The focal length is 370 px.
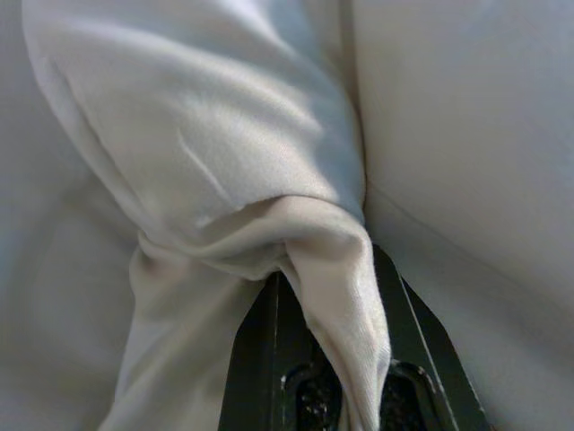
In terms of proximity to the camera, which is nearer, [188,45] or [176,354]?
[188,45]

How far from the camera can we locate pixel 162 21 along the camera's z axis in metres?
0.063

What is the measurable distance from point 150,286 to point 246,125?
0.054m

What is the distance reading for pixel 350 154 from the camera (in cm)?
7.2

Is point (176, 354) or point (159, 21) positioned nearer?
point (159, 21)

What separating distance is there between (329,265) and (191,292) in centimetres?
4.0

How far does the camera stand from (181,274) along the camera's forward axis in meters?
0.087

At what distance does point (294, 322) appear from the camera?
0.209 feet

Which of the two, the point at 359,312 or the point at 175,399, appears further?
the point at 175,399

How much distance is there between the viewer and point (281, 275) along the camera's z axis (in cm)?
6.9

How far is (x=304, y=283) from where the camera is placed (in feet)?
0.200

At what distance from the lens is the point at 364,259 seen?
61 millimetres

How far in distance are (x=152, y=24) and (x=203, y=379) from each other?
0.236 feet

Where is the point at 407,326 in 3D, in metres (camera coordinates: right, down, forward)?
(0.020, 0.019, 0.062)

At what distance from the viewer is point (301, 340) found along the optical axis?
61 millimetres

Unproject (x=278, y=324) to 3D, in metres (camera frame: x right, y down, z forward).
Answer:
(-0.002, 0.019, 0.063)

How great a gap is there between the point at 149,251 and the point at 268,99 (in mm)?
52

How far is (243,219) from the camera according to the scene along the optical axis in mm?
63

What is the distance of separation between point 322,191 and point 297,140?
1.0cm

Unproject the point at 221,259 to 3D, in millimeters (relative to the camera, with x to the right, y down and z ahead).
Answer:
(-13, 8, 67)
